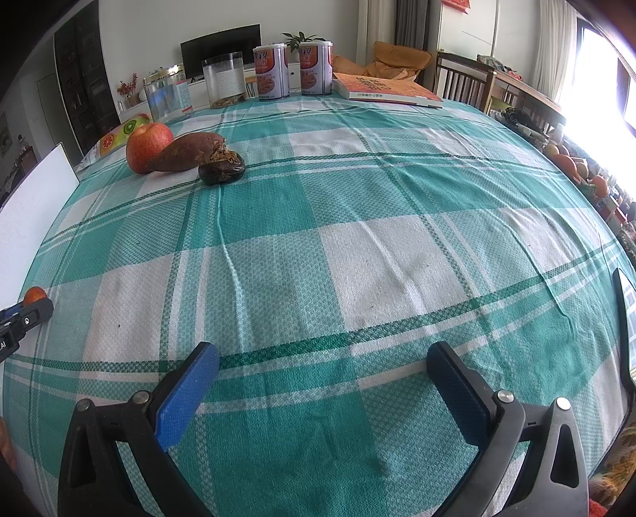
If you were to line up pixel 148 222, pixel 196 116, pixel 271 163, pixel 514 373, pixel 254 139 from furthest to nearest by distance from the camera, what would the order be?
pixel 196 116 → pixel 254 139 → pixel 271 163 → pixel 148 222 → pixel 514 373

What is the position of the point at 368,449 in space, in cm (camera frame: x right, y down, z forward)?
(2.0, 7.4, 8.3)

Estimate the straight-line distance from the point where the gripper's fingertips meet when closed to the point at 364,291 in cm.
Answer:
3.5

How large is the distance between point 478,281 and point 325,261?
9.9cm

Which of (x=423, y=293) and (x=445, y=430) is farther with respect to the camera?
(x=423, y=293)

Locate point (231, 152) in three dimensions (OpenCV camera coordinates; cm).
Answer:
(-8.0, -10.8, 18.8)

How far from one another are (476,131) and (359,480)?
0.484 meters

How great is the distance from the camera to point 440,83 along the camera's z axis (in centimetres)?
150.0

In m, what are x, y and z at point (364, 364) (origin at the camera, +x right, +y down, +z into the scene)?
(0.020, 0.042, 0.107)

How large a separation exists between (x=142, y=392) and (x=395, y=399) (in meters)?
0.104

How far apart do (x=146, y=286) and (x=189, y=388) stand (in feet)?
0.306

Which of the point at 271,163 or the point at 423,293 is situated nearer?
the point at 423,293

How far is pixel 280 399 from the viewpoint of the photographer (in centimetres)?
9.6

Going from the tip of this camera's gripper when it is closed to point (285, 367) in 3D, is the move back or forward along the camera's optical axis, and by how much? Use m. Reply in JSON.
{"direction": "back", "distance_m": 0.024}

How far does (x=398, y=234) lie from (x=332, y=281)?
59 millimetres

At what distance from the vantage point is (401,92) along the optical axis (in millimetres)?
361

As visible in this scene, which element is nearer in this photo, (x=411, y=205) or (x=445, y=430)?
(x=445, y=430)

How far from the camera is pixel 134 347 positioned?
106 mm

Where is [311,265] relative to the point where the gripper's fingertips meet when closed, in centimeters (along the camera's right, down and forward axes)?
(-0.7, -4.2, 1.1)

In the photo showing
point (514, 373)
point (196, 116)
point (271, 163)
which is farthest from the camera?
point (196, 116)

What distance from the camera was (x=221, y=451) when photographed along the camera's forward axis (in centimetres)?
8.0

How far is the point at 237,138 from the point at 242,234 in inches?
7.26

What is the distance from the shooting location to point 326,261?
0.467 ft

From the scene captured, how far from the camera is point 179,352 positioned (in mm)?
108

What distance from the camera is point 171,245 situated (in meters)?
0.152

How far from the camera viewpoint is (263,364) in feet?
0.347

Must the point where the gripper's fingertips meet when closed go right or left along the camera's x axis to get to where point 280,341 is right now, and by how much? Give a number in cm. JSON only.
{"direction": "left", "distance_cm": 2.1}
